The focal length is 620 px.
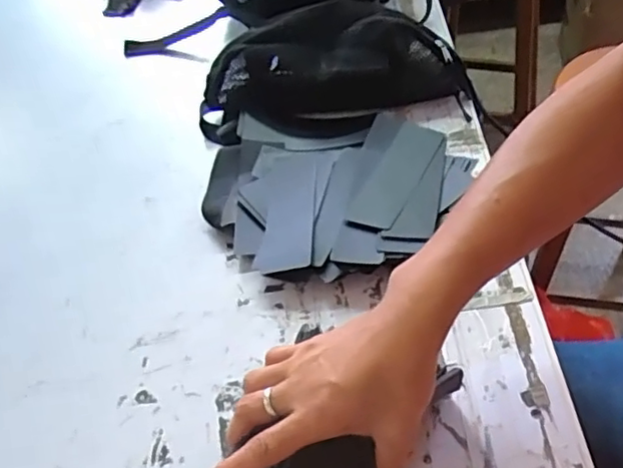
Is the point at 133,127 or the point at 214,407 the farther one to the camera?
the point at 133,127

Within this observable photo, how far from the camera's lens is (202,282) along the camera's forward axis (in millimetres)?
568

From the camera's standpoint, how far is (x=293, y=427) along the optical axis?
368 millimetres

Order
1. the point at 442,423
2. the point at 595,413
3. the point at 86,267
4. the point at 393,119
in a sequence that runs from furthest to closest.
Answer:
the point at 393,119
the point at 86,267
the point at 595,413
the point at 442,423

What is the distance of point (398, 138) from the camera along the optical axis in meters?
0.642

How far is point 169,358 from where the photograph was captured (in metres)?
0.517

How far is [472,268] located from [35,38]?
34.28 inches

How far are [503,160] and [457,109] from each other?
288 millimetres

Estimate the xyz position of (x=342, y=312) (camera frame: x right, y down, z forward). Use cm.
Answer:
(2.7, 6.6, 52.1)

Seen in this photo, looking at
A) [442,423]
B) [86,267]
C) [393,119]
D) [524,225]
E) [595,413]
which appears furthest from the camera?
[393,119]

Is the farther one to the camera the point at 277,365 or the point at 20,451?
the point at 20,451

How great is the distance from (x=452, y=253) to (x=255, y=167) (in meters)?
0.310

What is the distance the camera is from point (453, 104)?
67.9 cm

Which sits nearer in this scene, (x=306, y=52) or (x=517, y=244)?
(x=517, y=244)

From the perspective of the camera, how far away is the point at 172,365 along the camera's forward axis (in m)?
0.513

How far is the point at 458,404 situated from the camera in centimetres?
45.3

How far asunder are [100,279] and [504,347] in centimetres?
35.7

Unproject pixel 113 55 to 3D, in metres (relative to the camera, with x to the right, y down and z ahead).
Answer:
(-0.269, -0.245, 0.891)

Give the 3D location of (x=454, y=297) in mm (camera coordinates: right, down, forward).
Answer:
(88, 39, 372)

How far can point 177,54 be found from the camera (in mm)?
821

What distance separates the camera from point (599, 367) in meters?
0.520

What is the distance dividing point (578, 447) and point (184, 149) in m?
0.478
